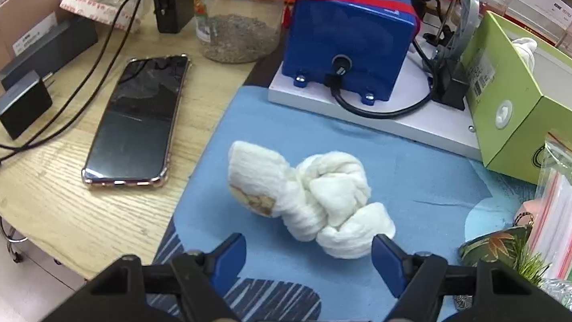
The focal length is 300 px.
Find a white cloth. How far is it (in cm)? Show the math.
Pixel: (319, 197)
Edges: (232, 193), (386, 210)
Size in pixels = sqrt((386 - 232)**2 + (210 - 193)**2) = 155 px
True size ~ 8.8 cm
Distance = focal length * true size / size in pixels = 300 * 8.8 / 155 = 17.0 cm
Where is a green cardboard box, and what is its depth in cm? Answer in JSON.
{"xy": [515, 105], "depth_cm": 19.5}
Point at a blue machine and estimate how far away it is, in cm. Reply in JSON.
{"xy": [357, 41], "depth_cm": 21.9}
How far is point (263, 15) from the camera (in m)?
0.26
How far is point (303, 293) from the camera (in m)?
0.17
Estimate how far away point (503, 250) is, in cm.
16.4
